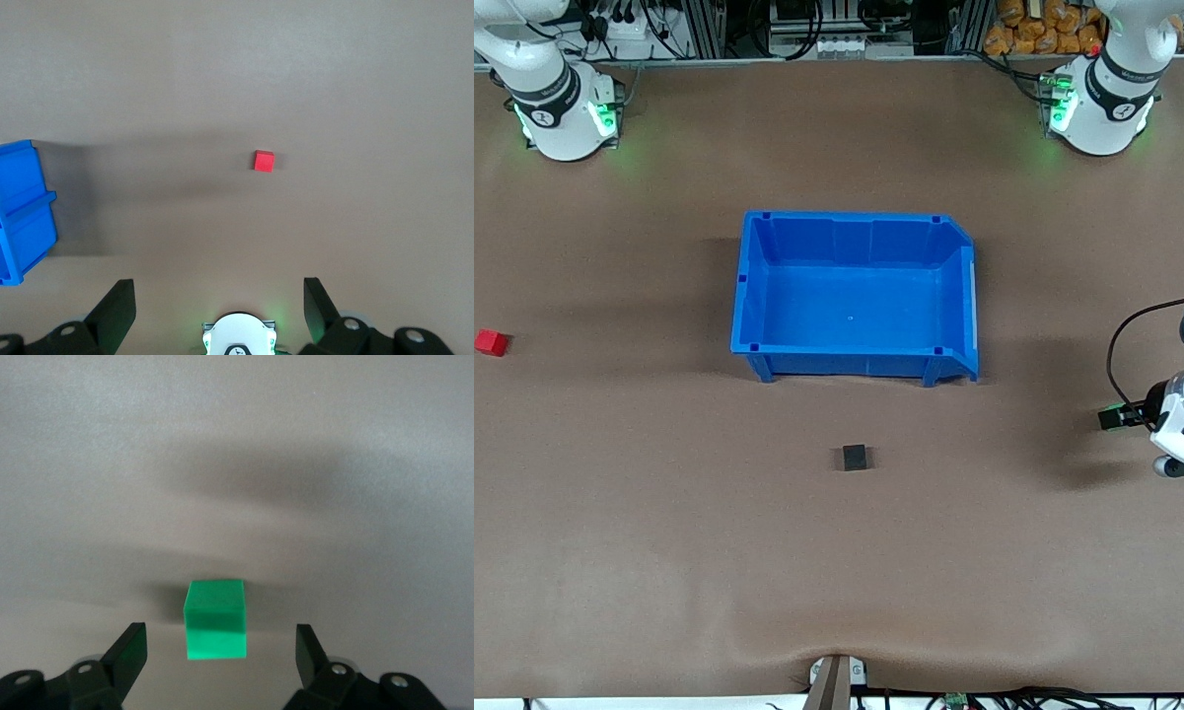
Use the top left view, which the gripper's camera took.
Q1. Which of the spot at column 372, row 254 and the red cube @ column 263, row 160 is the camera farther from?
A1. The spot at column 372, row 254

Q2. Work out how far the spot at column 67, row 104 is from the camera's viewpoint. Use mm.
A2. 572 mm

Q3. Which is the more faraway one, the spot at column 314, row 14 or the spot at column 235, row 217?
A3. The spot at column 235, row 217

